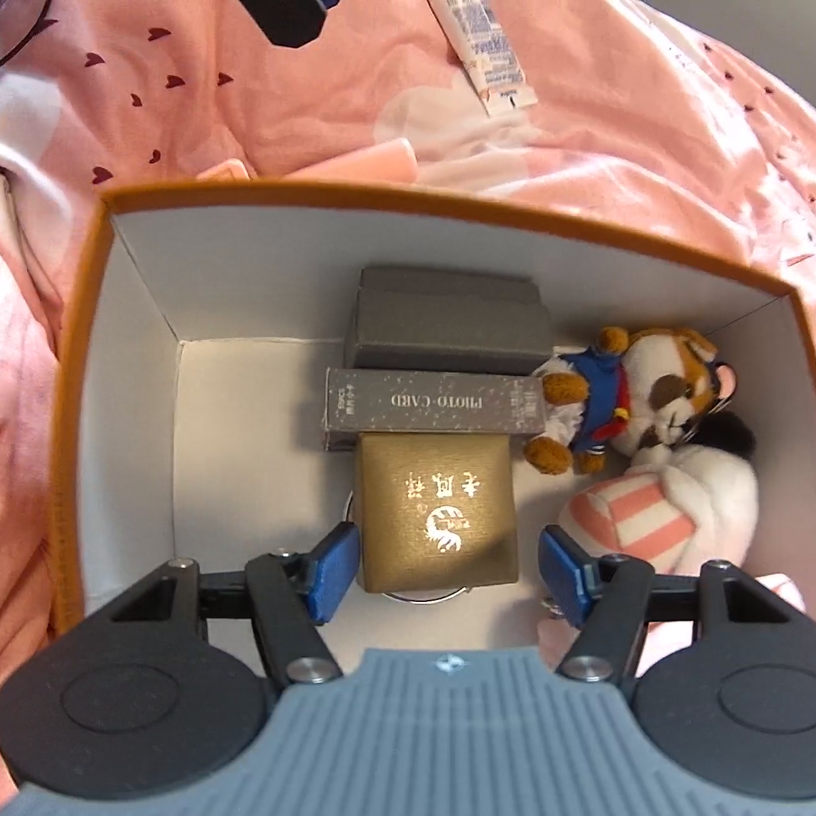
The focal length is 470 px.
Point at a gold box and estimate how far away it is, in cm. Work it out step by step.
Location: (432, 497)
Edges: (355, 514), (513, 505)
Size in the image = √((513 - 355)² + (514 - 505)²) = 158 px
Real size ≈ 5.9 cm
Depth = focal length · real size / size in the image = 470 · 5.9 / 158 = 17.6 cm
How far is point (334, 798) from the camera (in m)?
0.033
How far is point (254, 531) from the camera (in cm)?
20.1
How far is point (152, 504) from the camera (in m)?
0.162
